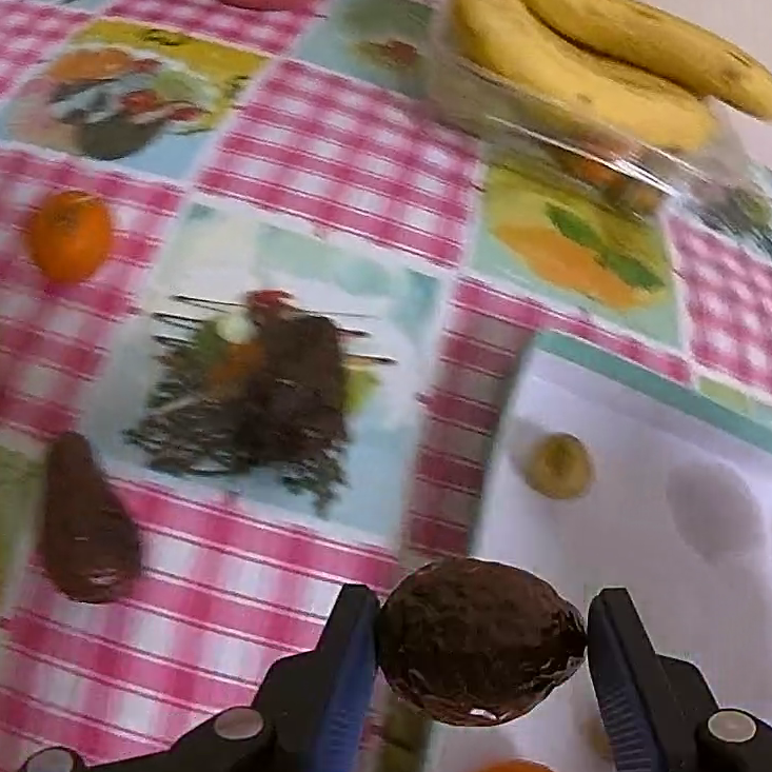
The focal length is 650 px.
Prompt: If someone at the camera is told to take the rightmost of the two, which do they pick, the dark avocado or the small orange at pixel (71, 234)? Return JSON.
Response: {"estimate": "the dark avocado"}

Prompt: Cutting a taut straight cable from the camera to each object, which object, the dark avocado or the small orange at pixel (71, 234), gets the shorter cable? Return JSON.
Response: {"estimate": "the dark avocado"}

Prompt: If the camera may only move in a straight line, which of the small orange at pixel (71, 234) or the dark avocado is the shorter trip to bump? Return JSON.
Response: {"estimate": "the dark avocado"}

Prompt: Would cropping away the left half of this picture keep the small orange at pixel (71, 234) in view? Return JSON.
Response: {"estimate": "no"}

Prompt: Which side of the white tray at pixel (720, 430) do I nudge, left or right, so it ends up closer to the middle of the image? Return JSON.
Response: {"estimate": "right"}

